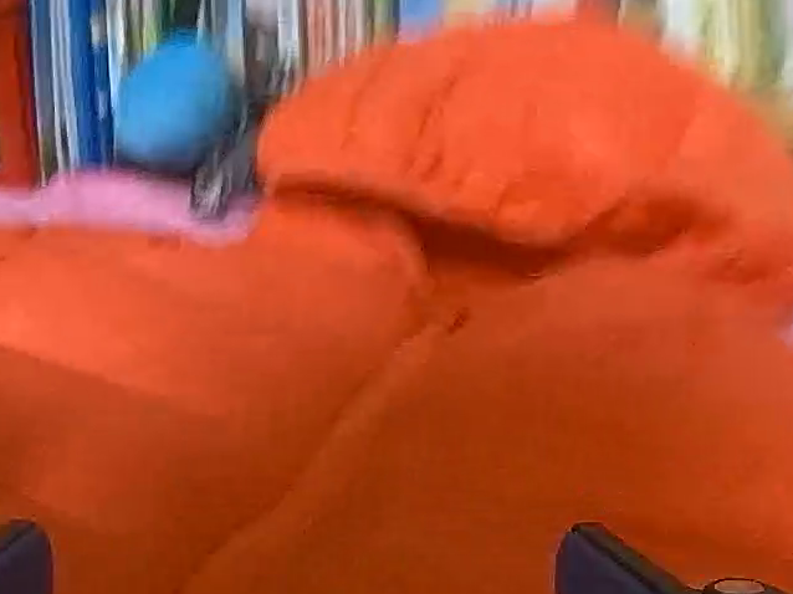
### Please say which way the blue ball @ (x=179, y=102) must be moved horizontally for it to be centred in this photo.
Right

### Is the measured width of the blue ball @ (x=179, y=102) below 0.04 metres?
Nope

